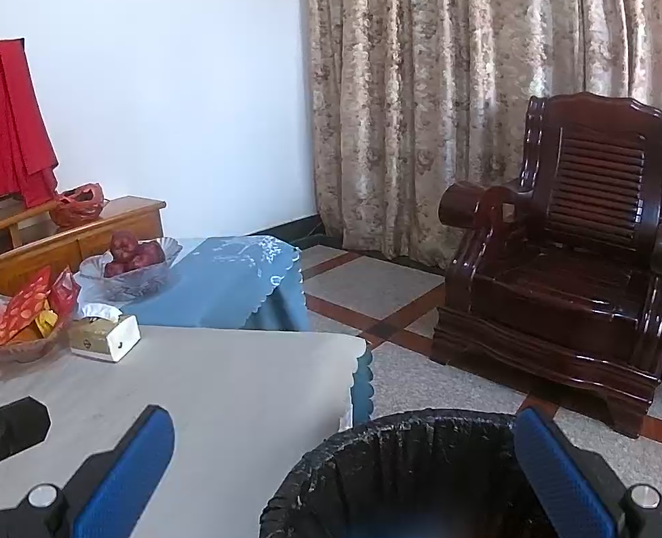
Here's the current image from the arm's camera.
1. What's the camera's distance to the surface at x=342, y=193 in feet? Return JSON.
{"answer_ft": 8.5}
2. The surface at x=499, y=60 and the surface at x=517, y=350: which one is nearer to the camera? Return JSON.
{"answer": "surface at x=517, y=350"}
3. depth of the surface at x=547, y=296
Report lengths in feet. Return JSON.
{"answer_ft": 3.6}
4. From the viewpoint of this shot, is the surface at x=178, y=13 under 4 feet away? Return JSON.
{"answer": false}
5. In terms of distance from the camera, does the surface at x=230, y=68 exceed the surface at x=410, y=407? Return JSON.
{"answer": true}
6. How far apart, point to point, are the surface at x=342, y=193 and the surface at x=547, y=296 in feet? Return JSON.
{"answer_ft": 5.5}
7. What distance is there between the surface at x=410, y=407 and the surface at x=517, y=350 in feet? Return JSON.
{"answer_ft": 1.2}
8. I'd like to know the distance between the surface at x=178, y=13 and the surface at x=499, y=60. Report lengths in feet. Return JSON.
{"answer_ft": 5.6}
